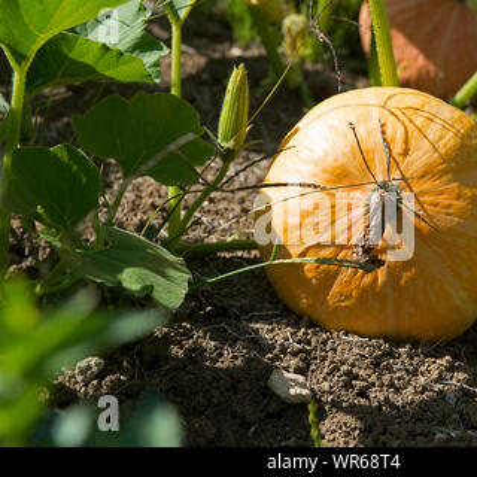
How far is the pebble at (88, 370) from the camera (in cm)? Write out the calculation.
Opposite edges: (100, 357), (76, 381)
Actual size ~ 3.0 cm
Apparent size = sqrt((100 - 76)**2 + (381 - 357)**2) = 34 px
Focal length ~ 2120 px
Depth = focal length * actual size / apparent size = 2120 * 3.0 / 34 = 187.1 cm
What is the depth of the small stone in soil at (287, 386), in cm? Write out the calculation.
Opposite edges: (267, 381), (312, 394)
Actual size ~ 4.1 cm
Apparent size = sqrt((312 - 267)**2 + (394 - 381)**2) = 47 px
Depth = focal length * actual size / apparent size = 2120 * 4.1 / 47 = 184.9 cm
